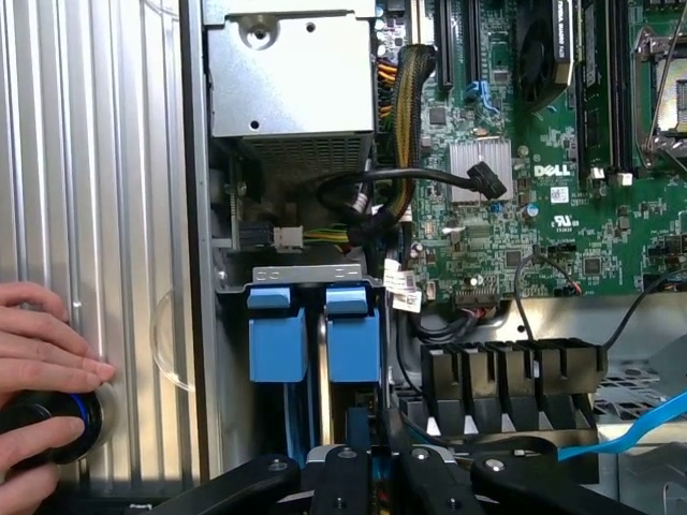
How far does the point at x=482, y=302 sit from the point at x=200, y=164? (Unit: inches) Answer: 8.9 inches
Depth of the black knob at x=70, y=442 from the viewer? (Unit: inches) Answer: 11.5 inches
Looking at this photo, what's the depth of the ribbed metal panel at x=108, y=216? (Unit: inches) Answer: 13.2 inches
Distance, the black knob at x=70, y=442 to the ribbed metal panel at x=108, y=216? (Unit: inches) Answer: 6.6 inches
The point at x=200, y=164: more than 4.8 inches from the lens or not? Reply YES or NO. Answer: YES
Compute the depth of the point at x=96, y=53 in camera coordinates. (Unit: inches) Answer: 13.1 inches
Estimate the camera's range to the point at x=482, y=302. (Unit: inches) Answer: 12.1 inches
